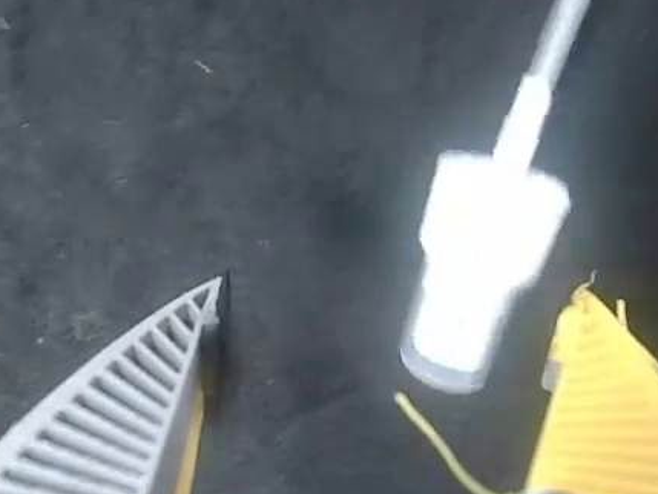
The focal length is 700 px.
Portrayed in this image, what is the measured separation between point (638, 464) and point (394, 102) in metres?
0.075

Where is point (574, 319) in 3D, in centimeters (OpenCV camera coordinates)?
(4.3, 1.3, 12.7)

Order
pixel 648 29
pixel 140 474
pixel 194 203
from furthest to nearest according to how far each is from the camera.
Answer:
pixel 194 203
pixel 648 29
pixel 140 474

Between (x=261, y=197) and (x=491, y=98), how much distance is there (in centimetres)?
5.0

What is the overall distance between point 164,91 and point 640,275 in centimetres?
10.1

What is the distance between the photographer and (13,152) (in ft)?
0.502

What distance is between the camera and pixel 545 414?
148mm

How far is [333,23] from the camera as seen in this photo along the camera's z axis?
5.22 inches

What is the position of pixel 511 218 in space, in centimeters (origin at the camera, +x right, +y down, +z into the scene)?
(3.4, -0.5, 13.2)

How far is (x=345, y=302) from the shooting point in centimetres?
14.8

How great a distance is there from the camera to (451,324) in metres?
0.143

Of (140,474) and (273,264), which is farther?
(273,264)

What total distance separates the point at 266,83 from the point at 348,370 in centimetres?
6.3

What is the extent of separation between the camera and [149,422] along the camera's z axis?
9.7 centimetres

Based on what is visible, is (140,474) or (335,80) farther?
(335,80)

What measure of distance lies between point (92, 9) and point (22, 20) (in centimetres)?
1.7

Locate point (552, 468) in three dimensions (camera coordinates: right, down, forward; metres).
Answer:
(0.029, 0.029, 0.094)

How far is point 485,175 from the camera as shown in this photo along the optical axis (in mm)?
133

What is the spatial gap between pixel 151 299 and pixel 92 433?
2.58 inches

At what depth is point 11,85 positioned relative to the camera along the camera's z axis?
148 mm

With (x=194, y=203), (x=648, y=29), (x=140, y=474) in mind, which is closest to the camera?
(x=140, y=474)

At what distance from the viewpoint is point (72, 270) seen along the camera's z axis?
0.158m

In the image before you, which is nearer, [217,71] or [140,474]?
[140,474]
